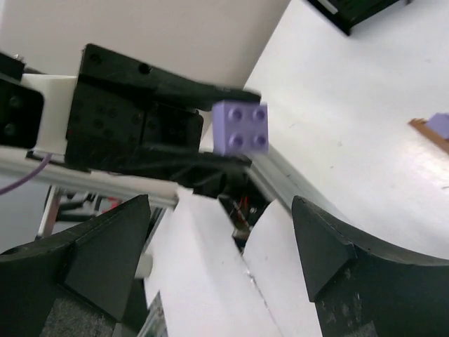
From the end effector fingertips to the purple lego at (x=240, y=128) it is 4.7 cm.
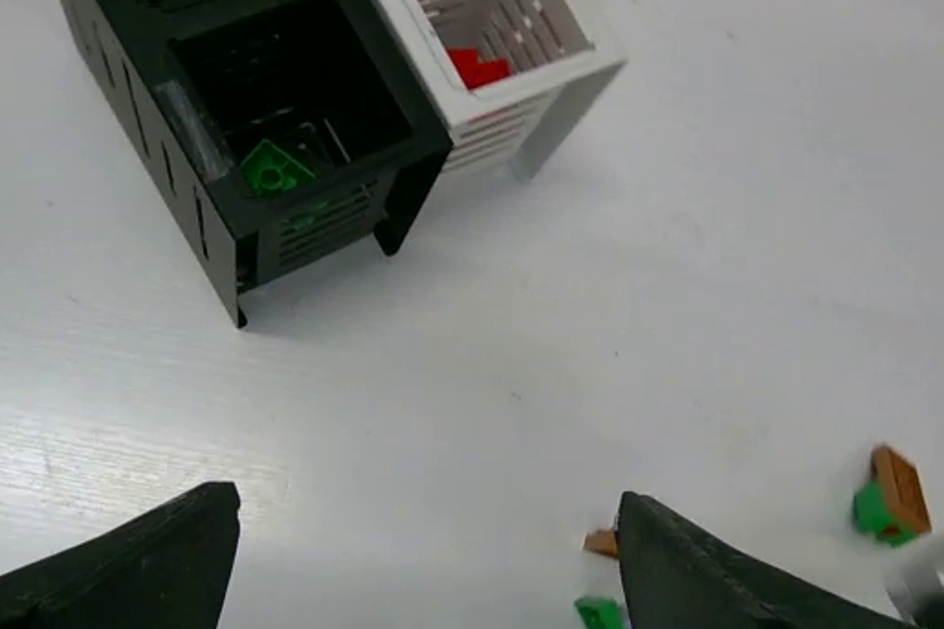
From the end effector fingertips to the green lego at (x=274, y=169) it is 29.0 cm.
